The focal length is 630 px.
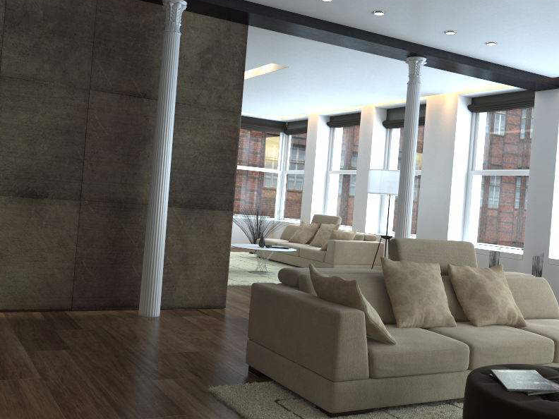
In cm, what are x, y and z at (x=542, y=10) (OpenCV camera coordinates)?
(232, -175, 553)

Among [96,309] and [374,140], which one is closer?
[96,309]

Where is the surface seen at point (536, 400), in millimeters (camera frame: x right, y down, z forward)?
(1141, 849, 2835)

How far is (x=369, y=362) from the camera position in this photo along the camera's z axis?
3.45 m

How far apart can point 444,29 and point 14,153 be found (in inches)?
168

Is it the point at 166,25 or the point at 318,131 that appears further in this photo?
the point at 318,131

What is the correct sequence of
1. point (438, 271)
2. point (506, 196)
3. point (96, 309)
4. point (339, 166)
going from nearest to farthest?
point (438, 271)
point (96, 309)
point (506, 196)
point (339, 166)

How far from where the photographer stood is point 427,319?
163 inches

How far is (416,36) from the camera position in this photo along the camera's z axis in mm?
6630

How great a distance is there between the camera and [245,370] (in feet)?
13.7

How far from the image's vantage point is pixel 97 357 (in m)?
4.17

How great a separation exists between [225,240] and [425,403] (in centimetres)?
309

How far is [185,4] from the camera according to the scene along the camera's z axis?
18.7 feet

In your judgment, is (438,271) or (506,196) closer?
(438,271)

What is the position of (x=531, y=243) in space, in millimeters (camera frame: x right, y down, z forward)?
(3367, 446, 8452)

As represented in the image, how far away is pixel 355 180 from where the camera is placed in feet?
40.8

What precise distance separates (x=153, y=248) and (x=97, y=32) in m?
2.02

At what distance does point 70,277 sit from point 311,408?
9.79 ft

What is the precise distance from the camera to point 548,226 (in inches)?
325

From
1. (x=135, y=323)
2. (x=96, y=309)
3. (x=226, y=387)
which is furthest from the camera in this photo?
(x=96, y=309)

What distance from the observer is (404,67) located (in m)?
8.12

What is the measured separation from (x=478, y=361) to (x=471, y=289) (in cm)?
74

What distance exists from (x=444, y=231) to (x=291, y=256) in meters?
2.64
